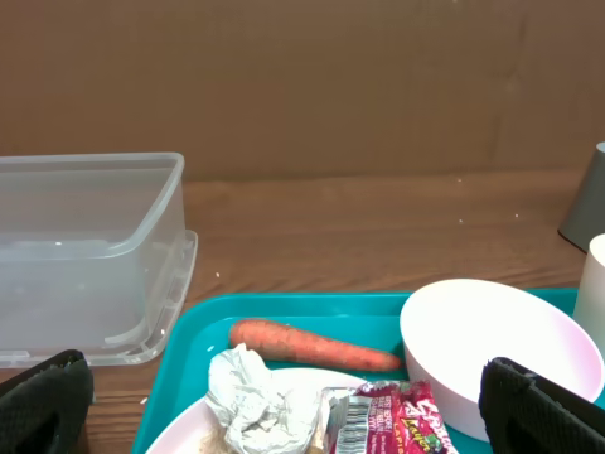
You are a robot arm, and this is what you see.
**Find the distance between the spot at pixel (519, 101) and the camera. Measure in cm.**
59.2

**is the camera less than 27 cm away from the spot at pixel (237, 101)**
No.

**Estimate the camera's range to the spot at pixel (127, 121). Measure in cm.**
56.2

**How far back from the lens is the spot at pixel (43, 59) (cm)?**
51.5

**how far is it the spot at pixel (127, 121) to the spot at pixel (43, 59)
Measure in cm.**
12.5

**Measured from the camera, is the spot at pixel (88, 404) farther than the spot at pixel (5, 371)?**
No.

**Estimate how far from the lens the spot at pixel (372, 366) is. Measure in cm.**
29.0

